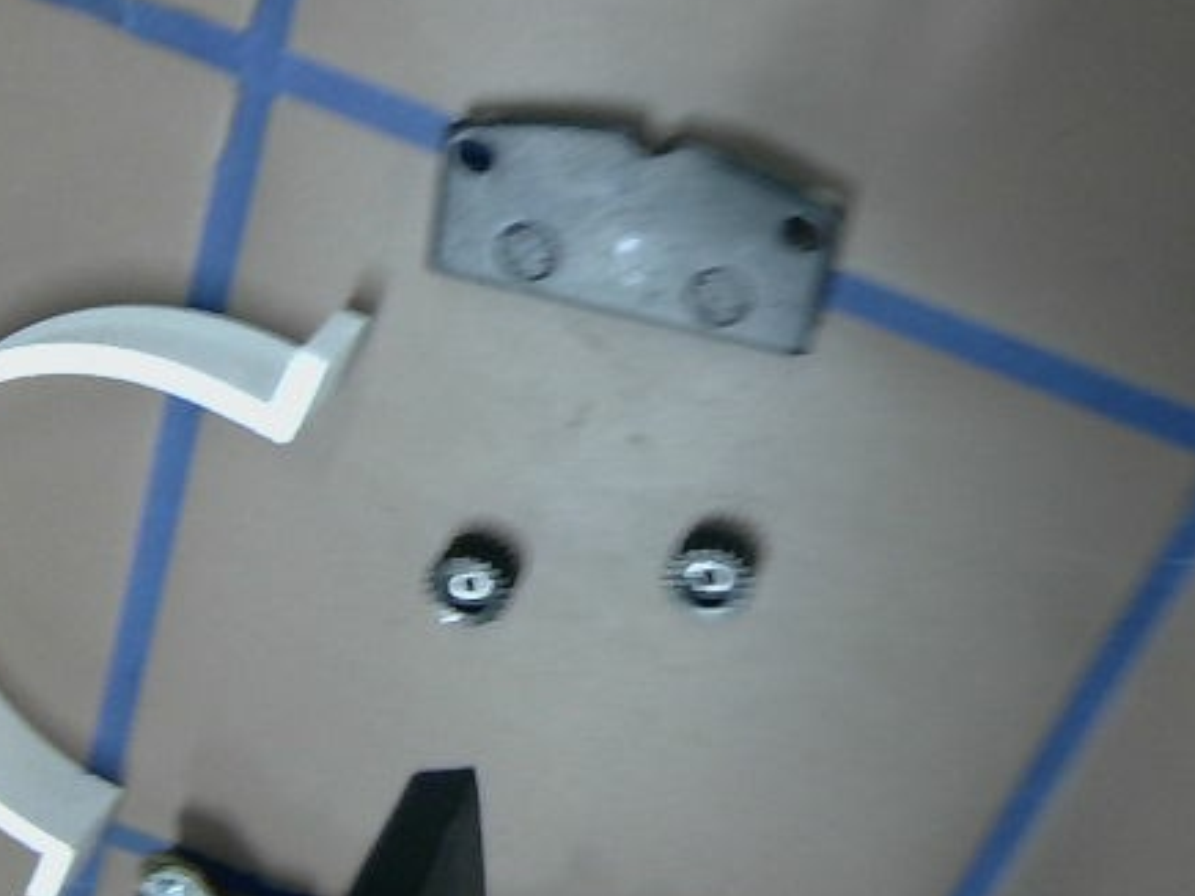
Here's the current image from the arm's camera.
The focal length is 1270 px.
Could you tell me whether the small black toothed bearing gear at 471,578 would fit into a gap 2.2 inches wide?
[A] Yes [B] No
A
What's the z-distance of the small black toothed bearing gear at 471,578 from the camera?
[A] 1.5 inches [B] 6.6 inches [C] 13.8 inches [D] 3.2 inches
C
